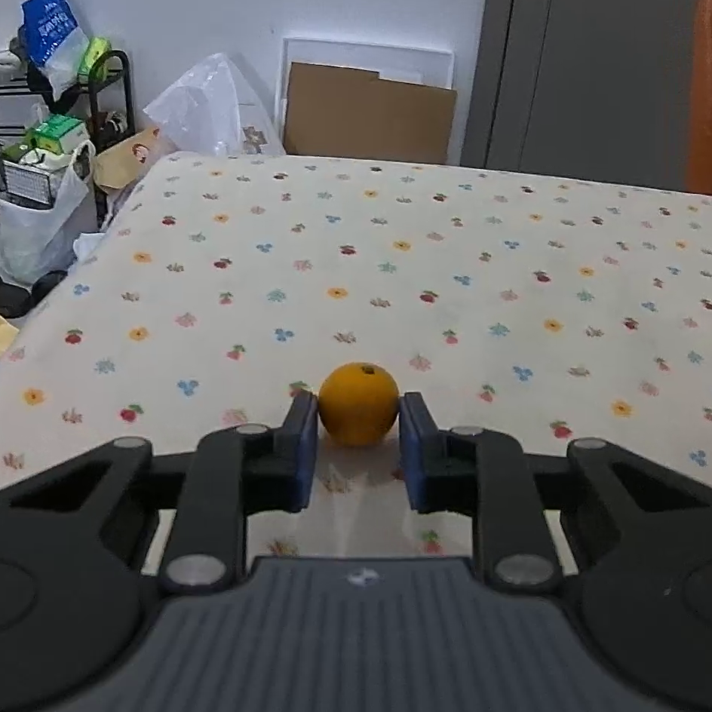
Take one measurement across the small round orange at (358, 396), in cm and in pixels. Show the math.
True size ≈ 2.4 cm
Endpoints: (358, 362), (358, 447)
Size in the image = 447 - 362 = 85 px
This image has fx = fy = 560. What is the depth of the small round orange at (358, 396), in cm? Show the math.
Depth = focal length · true size / size in the image = 560 · 2.4 / 85 = 15.8 cm
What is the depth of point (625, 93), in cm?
134.8
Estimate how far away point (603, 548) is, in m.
0.069
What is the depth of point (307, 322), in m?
0.206
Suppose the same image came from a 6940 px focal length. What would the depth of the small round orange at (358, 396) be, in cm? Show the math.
Depth = focal length · true size / size in the image = 6940 · 2.4 / 85 = 196.0 cm
